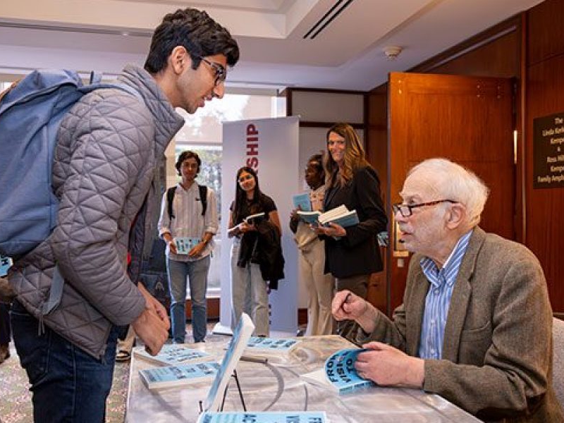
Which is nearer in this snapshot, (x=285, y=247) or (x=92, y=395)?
(x=92, y=395)

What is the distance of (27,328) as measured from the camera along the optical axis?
1.20 m

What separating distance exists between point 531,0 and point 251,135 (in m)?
2.59

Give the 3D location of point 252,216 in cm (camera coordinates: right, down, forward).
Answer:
(-24, 4, 460)

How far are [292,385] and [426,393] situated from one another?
0.30m

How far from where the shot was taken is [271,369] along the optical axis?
4.73ft

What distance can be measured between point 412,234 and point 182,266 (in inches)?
128

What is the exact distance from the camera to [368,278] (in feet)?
11.8

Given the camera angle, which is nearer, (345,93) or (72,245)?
(72,245)

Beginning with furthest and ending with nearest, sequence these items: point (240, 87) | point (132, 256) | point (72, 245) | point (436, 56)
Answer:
1. point (240, 87)
2. point (436, 56)
3. point (132, 256)
4. point (72, 245)

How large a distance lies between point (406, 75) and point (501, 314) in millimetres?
3036

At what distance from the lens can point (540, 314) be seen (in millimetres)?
1355

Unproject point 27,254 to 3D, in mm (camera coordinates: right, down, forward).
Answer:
(-516, 87, 1145)

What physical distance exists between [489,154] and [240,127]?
2288 mm

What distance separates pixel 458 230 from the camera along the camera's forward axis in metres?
1.60

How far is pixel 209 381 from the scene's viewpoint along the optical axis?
130cm

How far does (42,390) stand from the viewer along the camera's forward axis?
47.2 inches

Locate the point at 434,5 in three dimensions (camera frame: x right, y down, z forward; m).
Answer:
(1.04, -1.41, 3.95)

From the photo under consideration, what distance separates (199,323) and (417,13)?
9.50 feet

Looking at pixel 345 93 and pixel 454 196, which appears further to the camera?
pixel 345 93

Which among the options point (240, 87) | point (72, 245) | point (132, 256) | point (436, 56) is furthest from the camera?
point (240, 87)

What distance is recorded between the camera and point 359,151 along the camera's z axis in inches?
145

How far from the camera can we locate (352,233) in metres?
3.49
